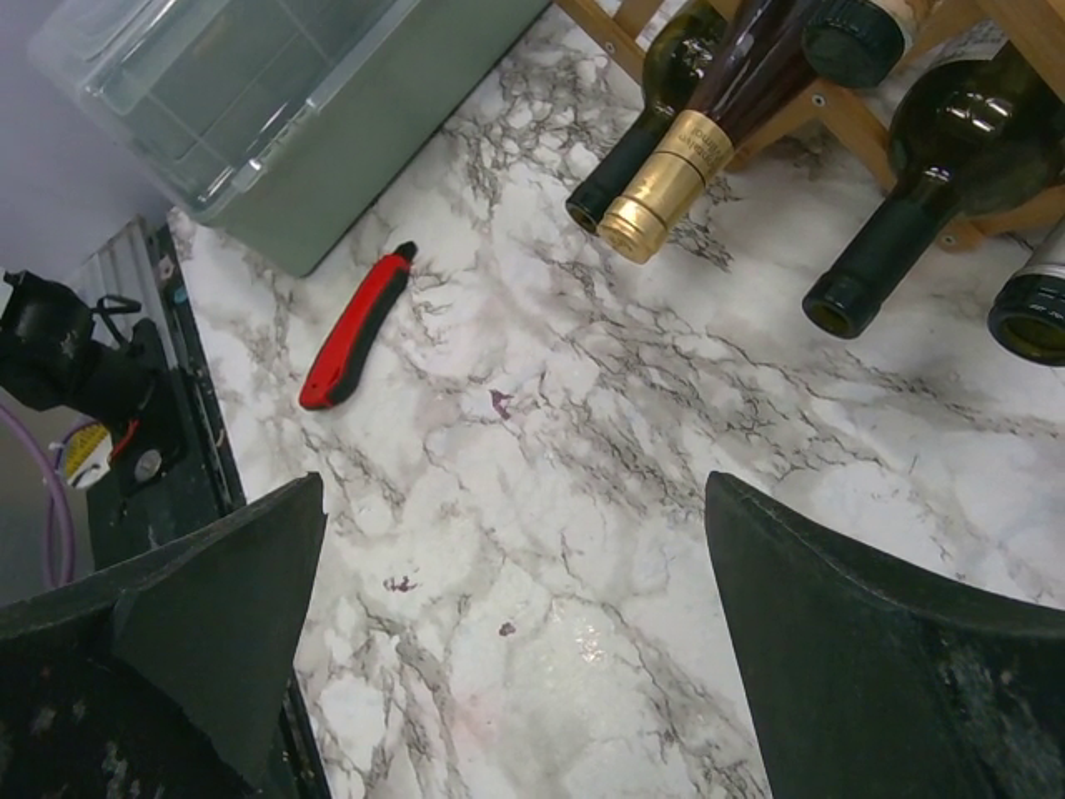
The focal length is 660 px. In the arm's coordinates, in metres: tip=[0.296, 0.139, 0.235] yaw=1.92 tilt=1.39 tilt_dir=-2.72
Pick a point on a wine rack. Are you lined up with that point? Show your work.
Wine rack: pixel (1025, 32)
Spot straight below the gripper: (695, 637)
Offset right in the picture ≈ 0.172 m
Offset up in the picture ≈ 0.176 m
Picture right, in the arm's axes = (cos(yaw), sin(yaw)) = (cos(1.92), sin(1.92)) = (-0.342, 0.940)
Picture up, in the arm's axes = (-sin(yaw), cos(yaw)) = (-0.940, -0.342)
Move = offset right · picture right + offset up · picture up = 0.172 · (-0.342, 0.940) + 0.176 · (-0.940, -0.342) = (-0.224, 0.101) m
New position = tip + move = (0.296, 0.139) + (-0.224, 0.101) = (0.072, 0.240) m
Distance to move = √((-0.224)² + 0.101²) = 0.246 m
Lined up (within 0.02 m)? 0.246 ≥ 0.02, so no
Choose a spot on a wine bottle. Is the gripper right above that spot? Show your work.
Wine bottle: pixel (759, 70)
Spot straight below the gripper: (695, 637)
Offset right in the picture ≈ 0.083 m
Offset up in the picture ≈ 0.201 m
Picture right, in the arm's axes = (cos(yaw), sin(yaw)) = (cos(1.92), sin(1.92)) = (-0.342, 0.940)
Picture up, in the arm's axes = (-sin(yaw), cos(yaw)) = (-0.940, -0.342)
Move = offset right · picture right + offset up · picture up = 0.083 · (-0.342, 0.940) + 0.201 · (-0.940, -0.342) = (-0.217, 0.009) m
New position = tip + move = (0.296, 0.139) + (-0.217, 0.009) = (0.079, 0.148) m
Distance to move = √((-0.217)² + 0.009²) = 0.217 m
Lined up (within 0.02 m)? 0.217 ≥ 0.02, so no
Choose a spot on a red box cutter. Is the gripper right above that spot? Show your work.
Red box cutter: pixel (335, 375)
Spot straight below the gripper: (695, 637)
Offset right in the picture ≈ -0.240 m
Offset up in the picture ≈ 0.203 m
Picture right, in the arm's axes = (cos(yaw), sin(yaw)) = (cos(1.92), sin(1.92)) = (-0.342, 0.940)
Picture up, in the arm's axes = (-sin(yaw), cos(yaw)) = (-0.940, -0.342)
Move = offset right · picture right + offset up · picture up = -0.240 · (-0.342, 0.940) + 0.203 · (-0.940, -0.342) = (-0.109, -0.295) m
New position = tip + move = (0.296, 0.139) + (-0.109, -0.295) = (0.187, -0.156) m
Distance to move = √((-0.109)² + (-0.295)²) = 0.314 m
Lined up (within 0.02 m)? 0.314 ≥ 0.02, so no
